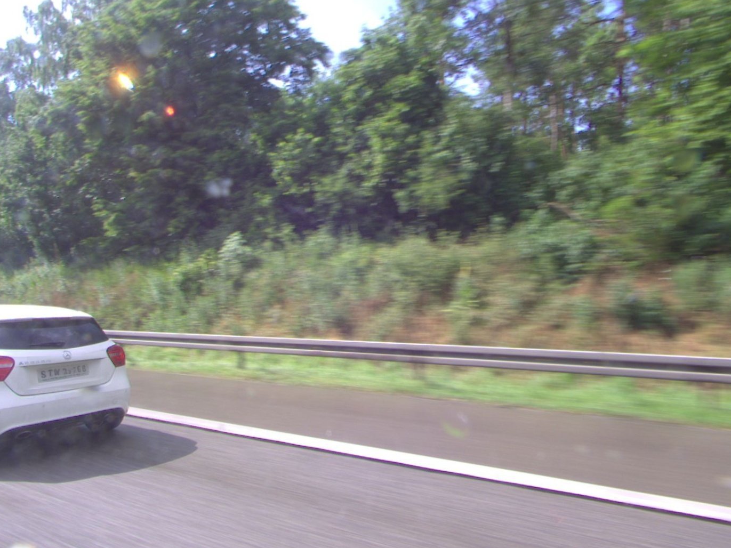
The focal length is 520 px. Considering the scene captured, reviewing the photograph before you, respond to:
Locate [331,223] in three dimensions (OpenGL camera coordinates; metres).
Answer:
(-1.14, 1.63, -17.67)

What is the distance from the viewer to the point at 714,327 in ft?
32.1

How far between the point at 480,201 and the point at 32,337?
1298 cm

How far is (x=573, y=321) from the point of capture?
36.0ft

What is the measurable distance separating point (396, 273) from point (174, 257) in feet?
36.6

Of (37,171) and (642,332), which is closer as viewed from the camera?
(642,332)

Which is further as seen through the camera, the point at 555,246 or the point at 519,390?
the point at 555,246

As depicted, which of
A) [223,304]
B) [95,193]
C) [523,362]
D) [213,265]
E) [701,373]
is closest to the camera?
[701,373]

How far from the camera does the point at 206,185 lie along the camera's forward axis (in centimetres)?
2018

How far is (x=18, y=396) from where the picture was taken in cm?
417

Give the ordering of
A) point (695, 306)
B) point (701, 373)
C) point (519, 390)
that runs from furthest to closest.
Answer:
point (695, 306) > point (519, 390) > point (701, 373)

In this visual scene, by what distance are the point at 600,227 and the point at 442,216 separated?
469 cm

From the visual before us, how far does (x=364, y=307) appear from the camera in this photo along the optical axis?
13.3m

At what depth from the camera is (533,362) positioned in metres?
7.69

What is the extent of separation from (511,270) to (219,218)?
518 inches

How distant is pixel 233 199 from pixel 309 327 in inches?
347

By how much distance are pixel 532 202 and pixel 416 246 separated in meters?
3.84

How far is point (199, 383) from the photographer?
9.18 meters

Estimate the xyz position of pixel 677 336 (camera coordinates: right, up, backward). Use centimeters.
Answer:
(583, -113, -999)

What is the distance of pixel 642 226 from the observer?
1172 centimetres

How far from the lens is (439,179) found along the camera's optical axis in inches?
574

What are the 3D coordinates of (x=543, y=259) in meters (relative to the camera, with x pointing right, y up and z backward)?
(4.06, 0.32, -12.14)
